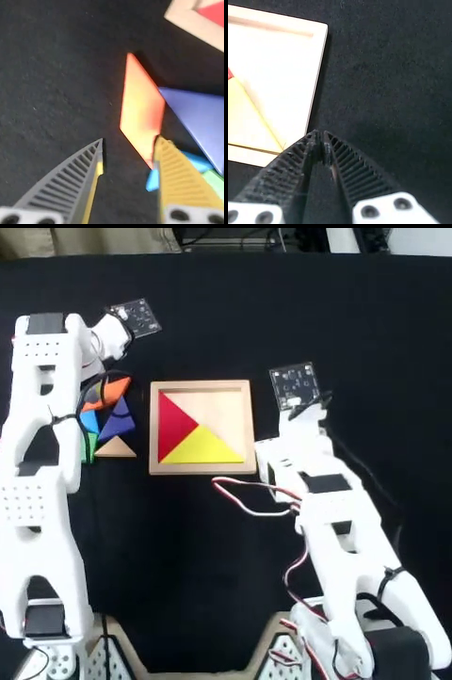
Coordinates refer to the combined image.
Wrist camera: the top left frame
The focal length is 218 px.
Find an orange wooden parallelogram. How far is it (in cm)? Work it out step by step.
Location: (141, 107)
Edge pixels: (121, 108), (163, 113)
Span in the image = sqrt((163 - 121)^2 + (113 - 108)^2) = 42 px
True span: about 2.6 cm
Depth = focal length * true span / span in the image = 218 * 2.6 / 42 = 13.5 cm
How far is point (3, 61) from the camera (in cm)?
14.1
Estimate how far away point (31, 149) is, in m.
0.16
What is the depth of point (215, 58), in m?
0.12
